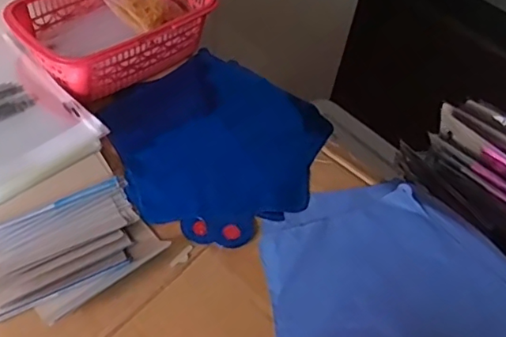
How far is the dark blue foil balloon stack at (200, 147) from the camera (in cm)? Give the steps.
Endpoints: (130, 201), (314, 106)
Actual span ≈ 22.3 cm
Apparent span = √((314 − 130)² + (201 − 106)²) = 207 px
Focal length ≈ 560 px
Distance from the camera = focal length × actual span ÷ apparent span = 560 × 22.3 ÷ 207 = 60.3 cm
